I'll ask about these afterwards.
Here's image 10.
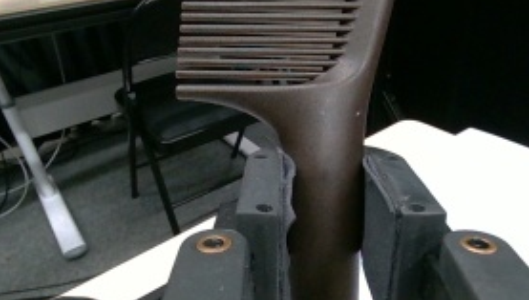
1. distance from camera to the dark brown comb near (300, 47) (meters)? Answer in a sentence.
Relative to the camera, the dark brown comb near (300, 47) sits at a depth of 0.101 m.
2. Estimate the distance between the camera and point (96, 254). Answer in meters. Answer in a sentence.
From the viewpoint of this photo, point (96, 254) is 1.341 m away.
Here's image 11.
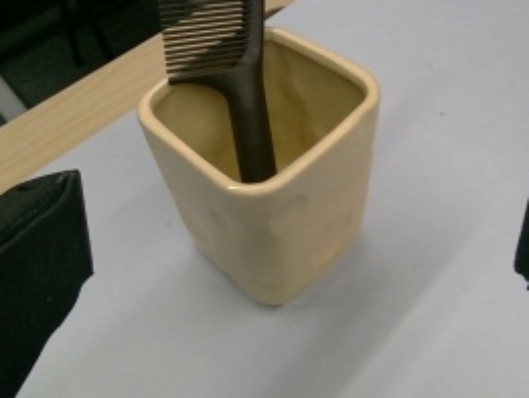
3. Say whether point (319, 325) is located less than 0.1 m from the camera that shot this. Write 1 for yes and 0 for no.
0
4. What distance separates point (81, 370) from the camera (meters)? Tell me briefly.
The camera's distance to point (81, 370) comes out to 0.231 m.
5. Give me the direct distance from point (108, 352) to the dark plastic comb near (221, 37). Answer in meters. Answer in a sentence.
A straight line from point (108, 352) to the dark plastic comb near (221, 37) would be 0.170 m long.
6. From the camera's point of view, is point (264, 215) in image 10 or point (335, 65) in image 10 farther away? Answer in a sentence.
Comparing how far point (335, 65) in image 10 and point (264, 215) in image 10 are from the camera, the farther is point (335, 65) in image 10.
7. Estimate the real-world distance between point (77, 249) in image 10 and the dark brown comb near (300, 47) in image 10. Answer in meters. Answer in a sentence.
The direct distance between point (77, 249) in image 10 and the dark brown comb near (300, 47) in image 10 works out to 1.400 m.
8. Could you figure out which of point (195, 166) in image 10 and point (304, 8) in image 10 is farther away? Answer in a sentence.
Given point (195, 166) in image 10 and point (304, 8) in image 10, the farther one from the lens is point (195, 166) in image 10.
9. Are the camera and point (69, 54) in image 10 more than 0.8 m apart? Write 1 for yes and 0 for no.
1
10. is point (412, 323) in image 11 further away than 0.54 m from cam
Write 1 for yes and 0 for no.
0
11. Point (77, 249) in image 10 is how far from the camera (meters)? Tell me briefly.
The scene depth at point (77, 249) in image 10 is 1.323 m.
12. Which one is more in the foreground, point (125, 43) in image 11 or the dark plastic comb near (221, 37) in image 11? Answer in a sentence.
Depth-wise, of point (125, 43) in image 11 and the dark plastic comb near (221, 37) in image 11, the nearer is the dark plastic comb near (221, 37) in image 11.
